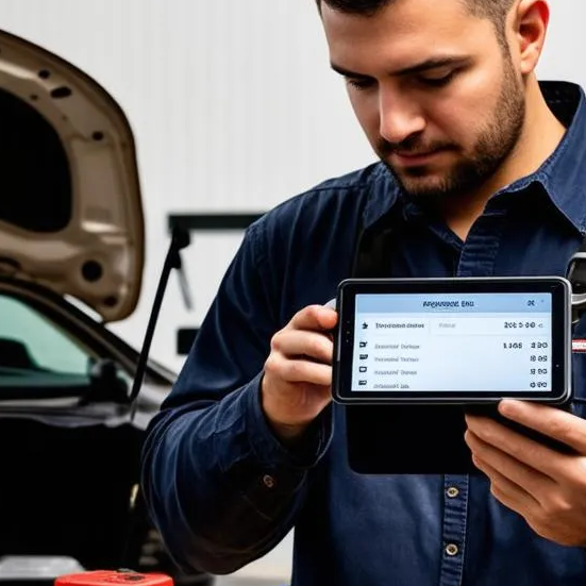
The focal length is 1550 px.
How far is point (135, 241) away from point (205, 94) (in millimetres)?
4807

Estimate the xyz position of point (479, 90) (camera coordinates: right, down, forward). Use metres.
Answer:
(0.17, -0.18, 1.39)

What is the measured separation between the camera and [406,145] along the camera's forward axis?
4.58 feet

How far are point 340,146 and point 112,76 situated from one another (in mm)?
1339

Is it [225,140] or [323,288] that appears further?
[225,140]

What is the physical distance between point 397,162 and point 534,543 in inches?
14.2

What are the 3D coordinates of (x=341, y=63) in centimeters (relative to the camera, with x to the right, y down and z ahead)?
(4, -21, 141)

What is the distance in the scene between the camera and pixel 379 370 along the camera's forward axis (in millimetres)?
1232

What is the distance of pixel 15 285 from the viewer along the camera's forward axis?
4009 mm

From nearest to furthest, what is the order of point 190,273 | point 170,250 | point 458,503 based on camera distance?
1. point 458,503
2. point 170,250
3. point 190,273

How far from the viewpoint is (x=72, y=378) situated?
4427 mm

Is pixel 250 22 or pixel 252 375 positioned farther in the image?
pixel 250 22

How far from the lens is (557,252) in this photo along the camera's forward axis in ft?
4.71

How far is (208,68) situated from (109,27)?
623 millimetres

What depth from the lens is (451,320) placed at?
4.06ft

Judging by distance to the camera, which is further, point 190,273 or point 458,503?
point 190,273

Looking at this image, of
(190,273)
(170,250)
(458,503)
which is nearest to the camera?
(458,503)

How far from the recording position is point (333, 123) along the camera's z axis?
796 centimetres

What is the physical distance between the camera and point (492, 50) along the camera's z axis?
4.60 feet

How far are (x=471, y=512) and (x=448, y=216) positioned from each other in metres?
0.29

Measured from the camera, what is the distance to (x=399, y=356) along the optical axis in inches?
48.5

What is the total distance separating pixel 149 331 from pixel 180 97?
5.89 metres

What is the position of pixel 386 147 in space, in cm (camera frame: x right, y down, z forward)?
(8, -13, 140)
